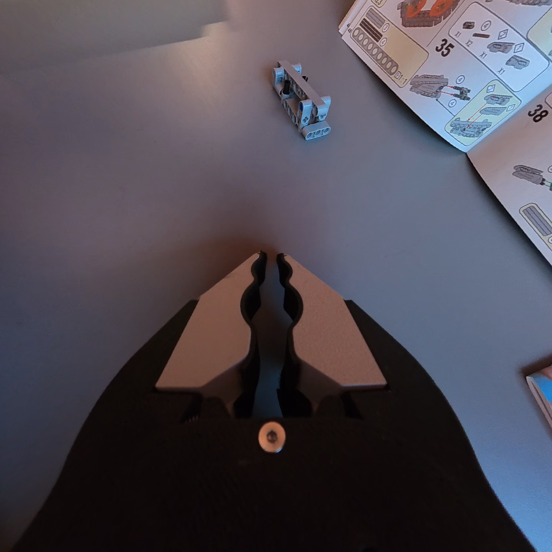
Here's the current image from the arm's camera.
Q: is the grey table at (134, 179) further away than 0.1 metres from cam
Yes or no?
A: Yes.
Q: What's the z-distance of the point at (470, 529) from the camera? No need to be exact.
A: Roughly 0.04 metres.
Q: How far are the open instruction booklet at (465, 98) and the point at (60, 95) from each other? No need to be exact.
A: Roughly 0.30 metres.
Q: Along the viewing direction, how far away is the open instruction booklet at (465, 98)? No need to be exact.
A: Roughly 0.18 metres.
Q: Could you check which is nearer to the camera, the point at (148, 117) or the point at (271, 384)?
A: The point at (271, 384).
